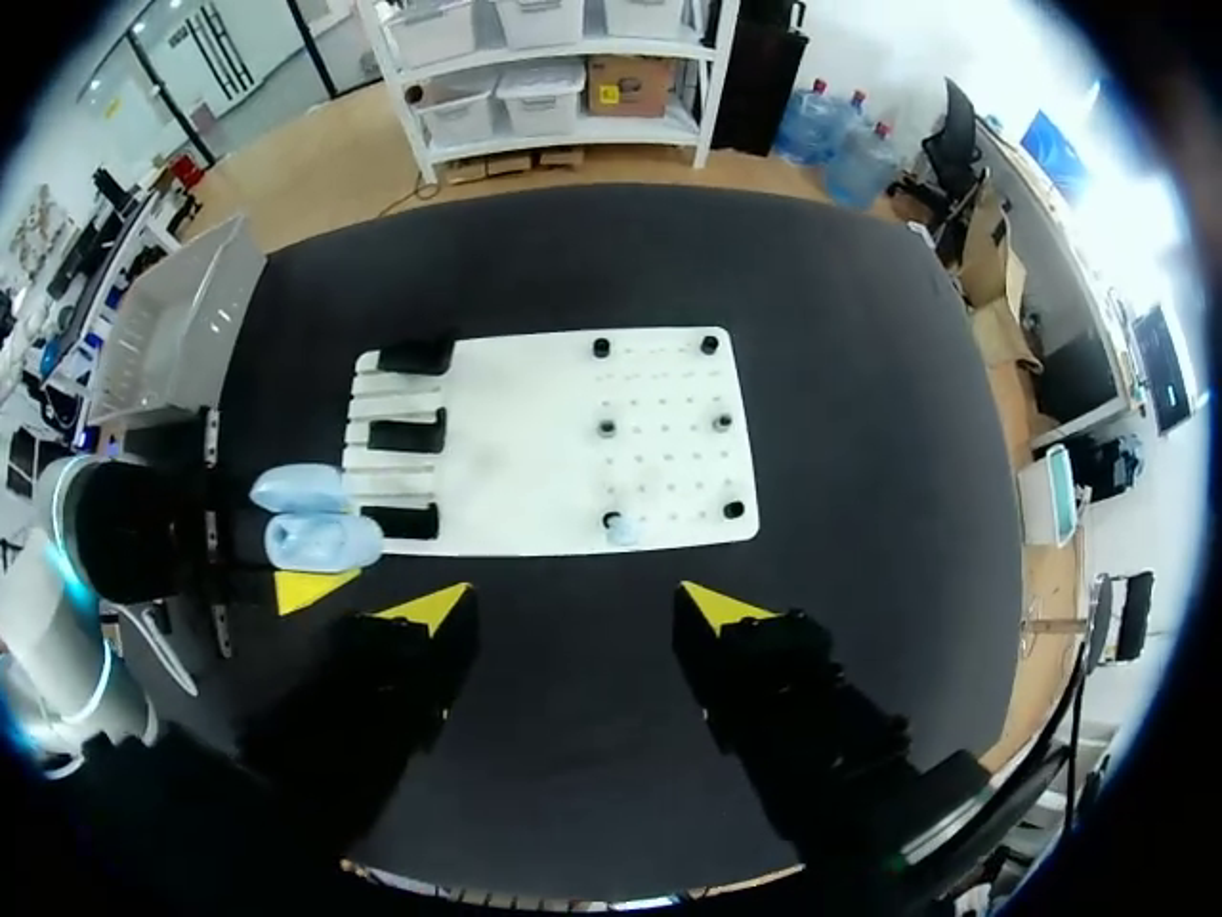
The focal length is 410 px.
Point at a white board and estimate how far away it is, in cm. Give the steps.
Pixel: (527, 478)
Opposite edges: (541, 335), (556, 555)
Apparent size = sqrt((556 - 541)^2 + (555 - 335)^2) = 221 px
Physical size: about 15.6 cm
Distance = focal length * physical size / apparent size = 410 * 15.6 / 221 = 28.9 cm
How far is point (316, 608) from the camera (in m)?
0.243
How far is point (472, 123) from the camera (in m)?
1.119
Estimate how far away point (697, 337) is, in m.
0.288
